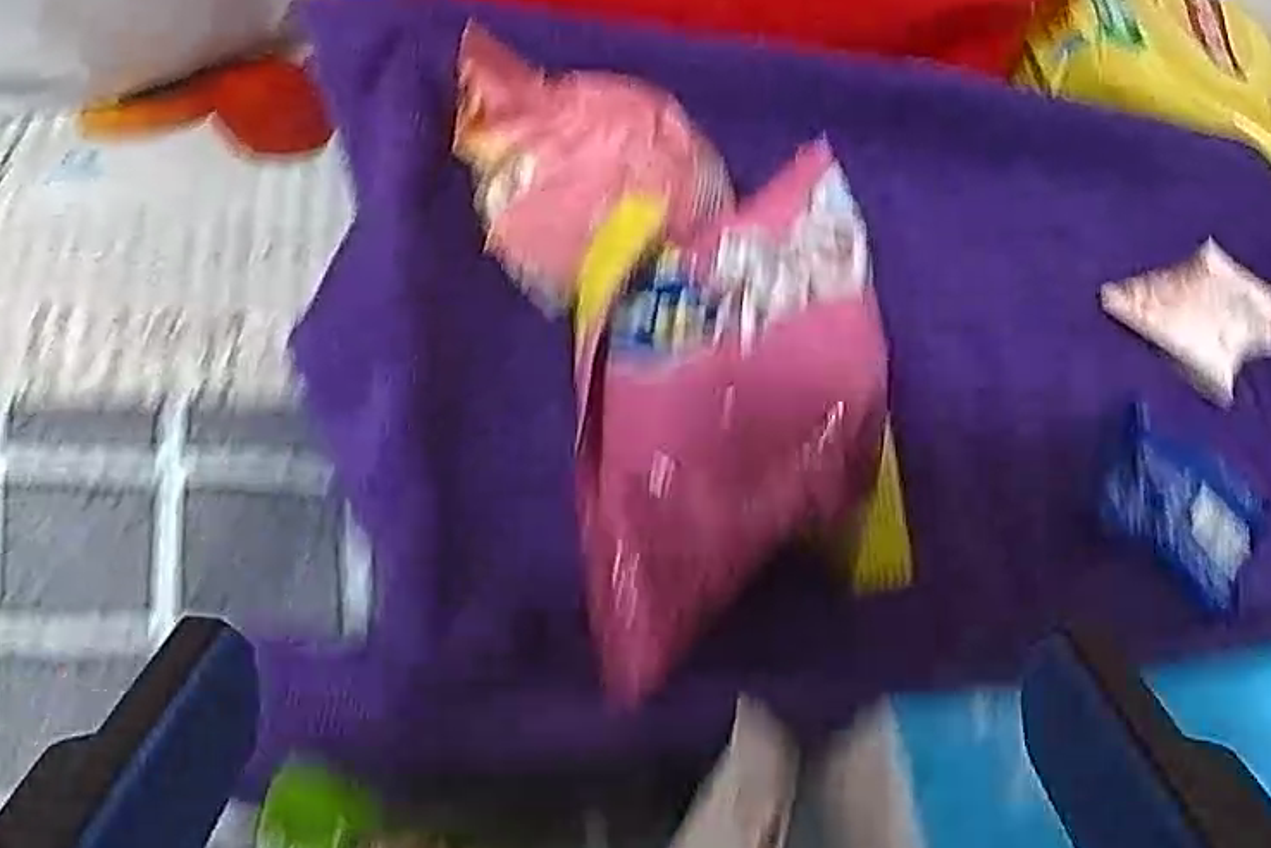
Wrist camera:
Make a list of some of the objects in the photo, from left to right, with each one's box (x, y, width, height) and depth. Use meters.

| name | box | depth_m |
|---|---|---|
| pink snack bag | [453, 22, 279, 288] | 0.250 |
| pink snack bag | [575, 143, 312, 560] | 0.202 |
| small blue snack packet | [1099, 400, 167, 217] | 0.267 |

